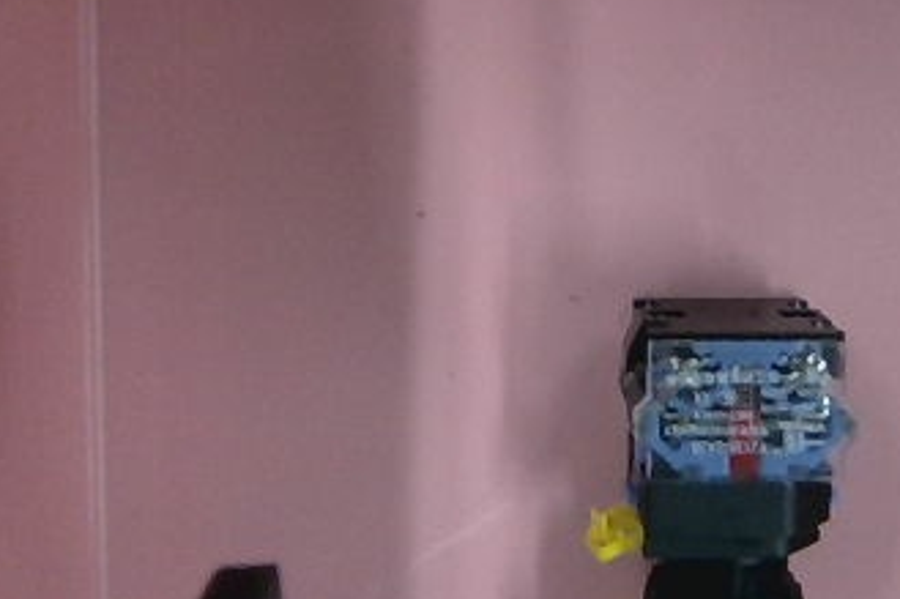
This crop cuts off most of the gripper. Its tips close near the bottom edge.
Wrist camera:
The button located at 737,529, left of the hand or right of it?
My answer: right.
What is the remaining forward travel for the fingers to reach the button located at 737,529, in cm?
Around 3 centimeters to go.
